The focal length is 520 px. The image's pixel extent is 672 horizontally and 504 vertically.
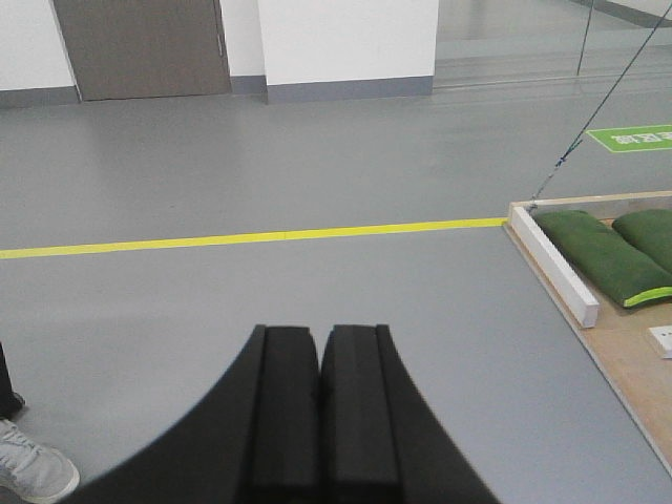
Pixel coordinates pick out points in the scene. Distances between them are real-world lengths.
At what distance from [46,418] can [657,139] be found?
100.01 inches

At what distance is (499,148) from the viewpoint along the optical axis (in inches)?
90.57

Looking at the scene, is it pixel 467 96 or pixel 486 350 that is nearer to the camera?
pixel 486 350

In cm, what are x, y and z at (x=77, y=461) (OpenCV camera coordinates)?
(-51.3, 48.6, 109.0)

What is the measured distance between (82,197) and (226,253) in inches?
31.14

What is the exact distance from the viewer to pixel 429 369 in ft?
4.107

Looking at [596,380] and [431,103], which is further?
[431,103]

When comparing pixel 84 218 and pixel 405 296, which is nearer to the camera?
pixel 405 296

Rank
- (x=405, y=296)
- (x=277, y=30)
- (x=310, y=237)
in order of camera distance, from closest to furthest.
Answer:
(x=405, y=296)
(x=310, y=237)
(x=277, y=30)

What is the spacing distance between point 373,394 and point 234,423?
2.8 cm

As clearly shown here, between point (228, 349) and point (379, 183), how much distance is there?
1008mm

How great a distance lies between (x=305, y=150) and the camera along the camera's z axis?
239.9 centimetres

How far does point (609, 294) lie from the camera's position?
1395mm

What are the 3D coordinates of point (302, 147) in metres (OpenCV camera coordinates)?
(-0.096, -0.379, 2.424)

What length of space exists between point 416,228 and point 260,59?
5.789 feet

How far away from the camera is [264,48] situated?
2.821m

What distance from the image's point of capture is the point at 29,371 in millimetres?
1312

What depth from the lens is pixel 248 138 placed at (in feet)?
8.401

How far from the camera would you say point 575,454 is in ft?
3.433

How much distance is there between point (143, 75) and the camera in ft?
10.184

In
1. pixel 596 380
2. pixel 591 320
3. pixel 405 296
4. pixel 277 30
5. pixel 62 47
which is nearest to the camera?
pixel 596 380

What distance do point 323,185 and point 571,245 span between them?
950 millimetres

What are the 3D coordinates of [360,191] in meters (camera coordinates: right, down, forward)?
(0.146, -0.146, 2.038)
